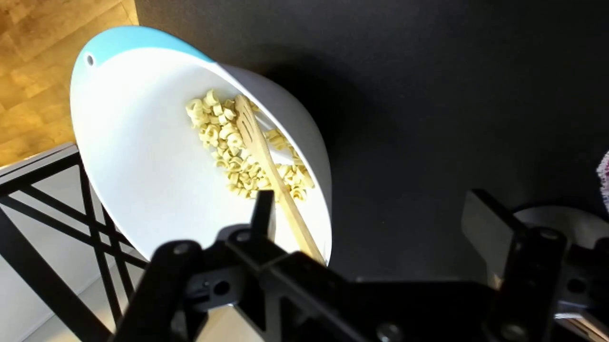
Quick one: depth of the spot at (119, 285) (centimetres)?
87.6
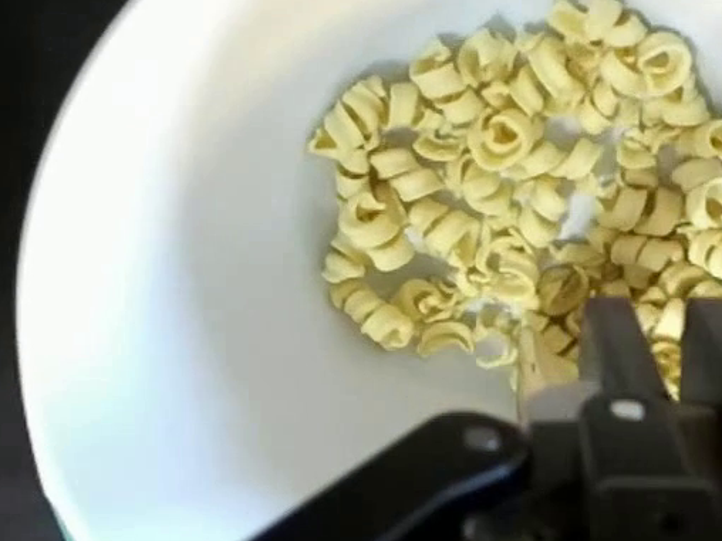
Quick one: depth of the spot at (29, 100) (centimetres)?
44.6
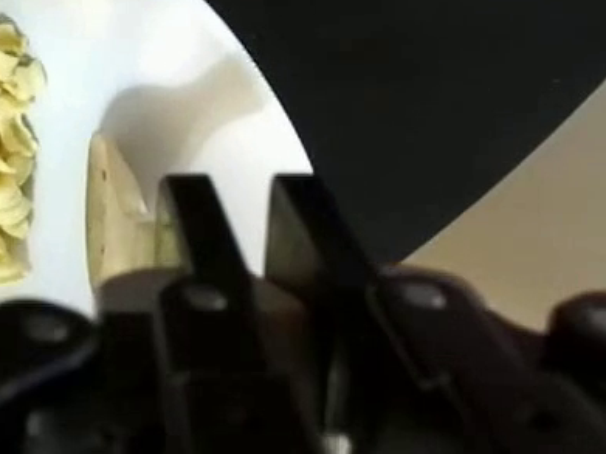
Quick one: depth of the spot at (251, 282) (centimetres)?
13.7
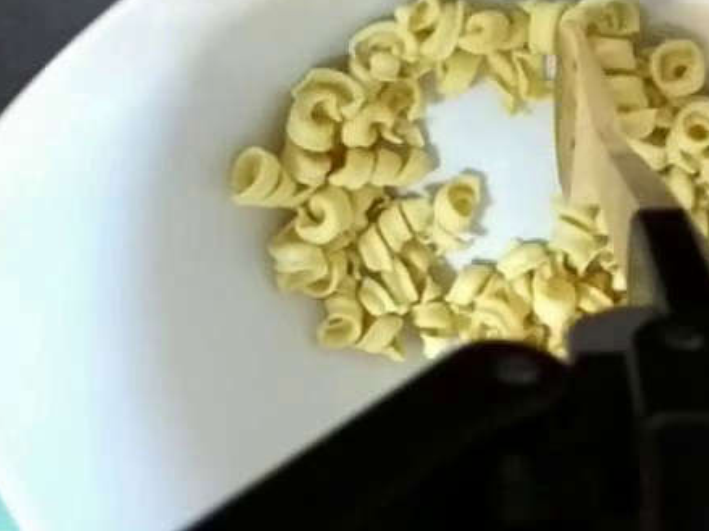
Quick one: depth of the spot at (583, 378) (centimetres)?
12.7
